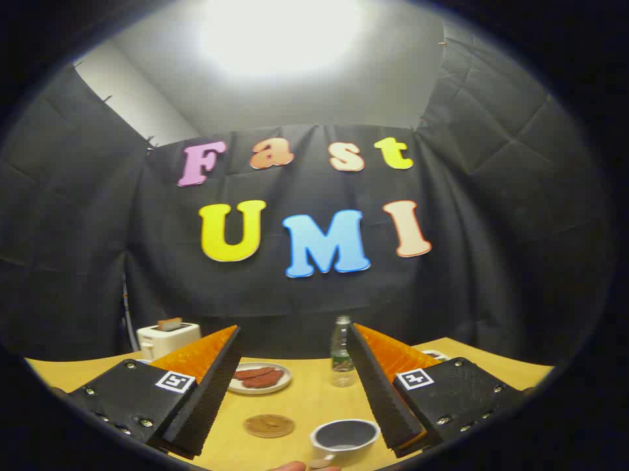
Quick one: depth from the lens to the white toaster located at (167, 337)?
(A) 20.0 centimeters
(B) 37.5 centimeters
B
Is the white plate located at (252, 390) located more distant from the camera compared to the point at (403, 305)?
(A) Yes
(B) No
B
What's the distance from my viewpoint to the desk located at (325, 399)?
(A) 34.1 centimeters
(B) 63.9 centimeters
A
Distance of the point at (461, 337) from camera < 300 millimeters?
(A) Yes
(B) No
B
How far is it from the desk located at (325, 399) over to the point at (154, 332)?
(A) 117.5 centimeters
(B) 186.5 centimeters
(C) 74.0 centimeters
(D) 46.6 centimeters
D
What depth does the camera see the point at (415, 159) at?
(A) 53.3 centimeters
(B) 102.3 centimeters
B
